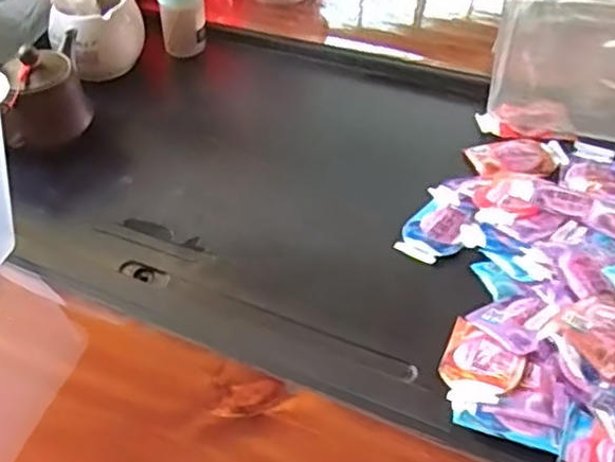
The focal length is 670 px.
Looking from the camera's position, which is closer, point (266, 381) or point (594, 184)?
point (266, 381)

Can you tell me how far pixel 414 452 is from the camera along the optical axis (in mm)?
416

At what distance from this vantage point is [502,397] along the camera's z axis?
439 mm

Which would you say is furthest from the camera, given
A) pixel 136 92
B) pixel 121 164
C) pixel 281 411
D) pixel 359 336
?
pixel 136 92

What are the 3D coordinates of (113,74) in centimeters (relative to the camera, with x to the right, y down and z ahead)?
(-20.9, -16.8, 70.8)

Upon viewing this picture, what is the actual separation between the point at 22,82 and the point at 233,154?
0.202m

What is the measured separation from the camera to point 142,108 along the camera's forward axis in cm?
68.2

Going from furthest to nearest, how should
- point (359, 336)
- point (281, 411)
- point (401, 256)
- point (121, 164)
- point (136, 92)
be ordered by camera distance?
point (136, 92) → point (121, 164) → point (401, 256) → point (359, 336) → point (281, 411)

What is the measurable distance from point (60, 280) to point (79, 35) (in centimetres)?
27.2

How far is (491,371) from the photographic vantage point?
45.3 cm

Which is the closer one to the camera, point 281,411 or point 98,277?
point 281,411

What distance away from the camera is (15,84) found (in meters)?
0.570

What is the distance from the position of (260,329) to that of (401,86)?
1.151 ft

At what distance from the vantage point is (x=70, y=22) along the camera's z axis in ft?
2.130

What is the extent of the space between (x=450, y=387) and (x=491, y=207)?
0.171 meters

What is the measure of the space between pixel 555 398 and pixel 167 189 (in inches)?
13.68

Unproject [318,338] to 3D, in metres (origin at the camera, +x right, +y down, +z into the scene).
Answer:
(0.006, 0.079, 0.494)

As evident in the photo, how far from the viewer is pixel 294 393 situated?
0.437 metres

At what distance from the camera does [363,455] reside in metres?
0.412

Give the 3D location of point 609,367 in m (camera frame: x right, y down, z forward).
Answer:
(0.177, 0.084, 0.439)

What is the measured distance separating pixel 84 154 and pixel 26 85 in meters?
0.081

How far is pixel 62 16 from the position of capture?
0.662 m

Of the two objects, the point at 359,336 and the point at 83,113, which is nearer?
the point at 359,336
